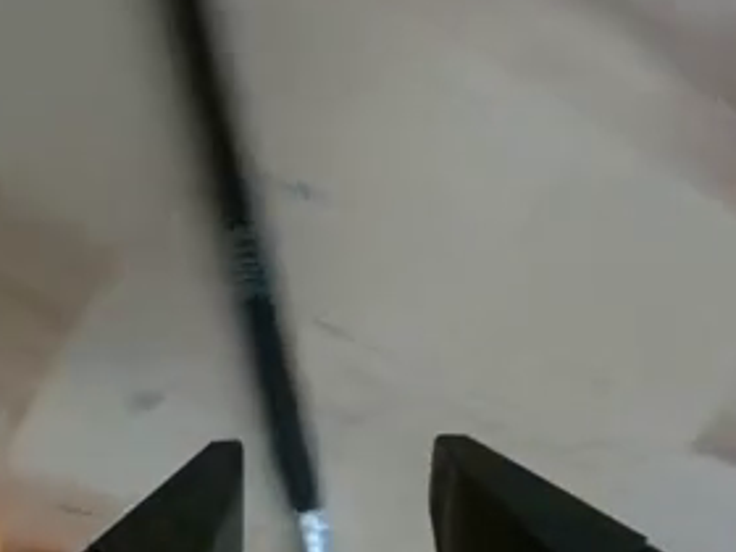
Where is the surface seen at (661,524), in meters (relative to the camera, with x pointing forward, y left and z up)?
(0.197, -0.065, -0.056)

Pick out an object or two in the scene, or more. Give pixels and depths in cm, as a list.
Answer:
- thin black brush (235,237): 11.9 cm

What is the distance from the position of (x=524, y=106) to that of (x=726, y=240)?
53mm

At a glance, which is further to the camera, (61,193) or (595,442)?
(595,442)

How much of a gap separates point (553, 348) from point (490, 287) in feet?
0.07

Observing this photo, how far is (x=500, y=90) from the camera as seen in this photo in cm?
12.4

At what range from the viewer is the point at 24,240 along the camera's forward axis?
0.355 feet

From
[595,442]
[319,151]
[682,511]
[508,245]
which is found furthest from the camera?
[682,511]

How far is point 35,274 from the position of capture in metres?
0.11

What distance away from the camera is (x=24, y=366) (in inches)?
4.63

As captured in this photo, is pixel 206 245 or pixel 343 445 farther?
pixel 343 445

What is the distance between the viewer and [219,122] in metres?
0.11

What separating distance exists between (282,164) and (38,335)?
42mm

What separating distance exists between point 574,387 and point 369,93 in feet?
0.24

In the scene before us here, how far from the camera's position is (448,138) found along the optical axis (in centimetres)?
12.5

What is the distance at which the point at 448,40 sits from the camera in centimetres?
11.7

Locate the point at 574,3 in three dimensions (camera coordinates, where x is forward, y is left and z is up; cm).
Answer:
(12.1, -2.7, 3.7)

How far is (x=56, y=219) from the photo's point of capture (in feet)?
0.36
